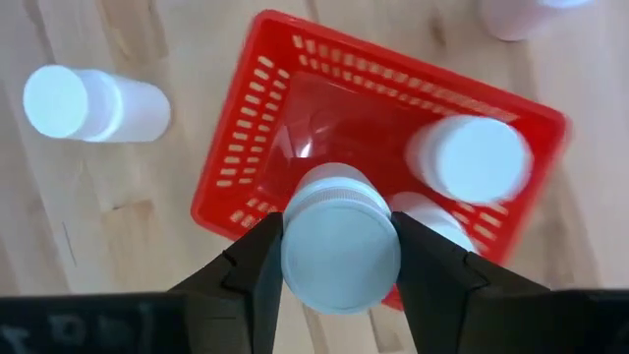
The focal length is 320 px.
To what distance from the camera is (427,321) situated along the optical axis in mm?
79

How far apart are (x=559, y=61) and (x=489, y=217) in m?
0.11

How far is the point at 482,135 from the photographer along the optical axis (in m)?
0.13

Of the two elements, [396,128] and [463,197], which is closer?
[463,197]

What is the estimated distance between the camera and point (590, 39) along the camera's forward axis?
0.18 meters

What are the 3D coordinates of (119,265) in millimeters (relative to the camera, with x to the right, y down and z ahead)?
(-146, 68, 240)

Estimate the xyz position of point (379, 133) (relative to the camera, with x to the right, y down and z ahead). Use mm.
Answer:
(42, -26, 203)

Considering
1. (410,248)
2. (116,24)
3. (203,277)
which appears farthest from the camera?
(116,24)

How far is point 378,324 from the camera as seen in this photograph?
21.8 centimetres

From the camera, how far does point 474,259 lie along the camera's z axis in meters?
0.07

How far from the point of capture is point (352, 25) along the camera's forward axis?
0.20 meters

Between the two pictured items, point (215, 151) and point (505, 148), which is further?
point (215, 151)

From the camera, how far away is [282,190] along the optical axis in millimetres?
215

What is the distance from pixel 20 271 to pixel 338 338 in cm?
25.4

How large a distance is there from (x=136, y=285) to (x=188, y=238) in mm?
58

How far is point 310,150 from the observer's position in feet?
0.69

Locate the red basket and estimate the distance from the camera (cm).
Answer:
[324,109], 20.6 cm

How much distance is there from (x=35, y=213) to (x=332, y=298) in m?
0.27
